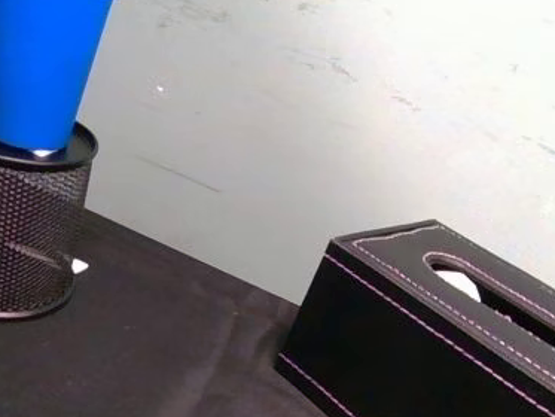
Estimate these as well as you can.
camera to the surface at 348,408 distance pls
[A] 13 inches
[B] 8 inches
Answer: A
From where this photo was taken, how far away is the surface at 545,128?
[A] 14 inches
[B] 24 inches
Answer: B
checking depth order, the surface at 212,256 or the surface at 467,112 nearer the camera?
[A] the surface at 467,112
[B] the surface at 212,256
Answer: A
Which is closer to where the photo was taken from, the surface at 356,142 or the surface at 54,158?
[A] the surface at 356,142
[B] the surface at 54,158
Answer: B
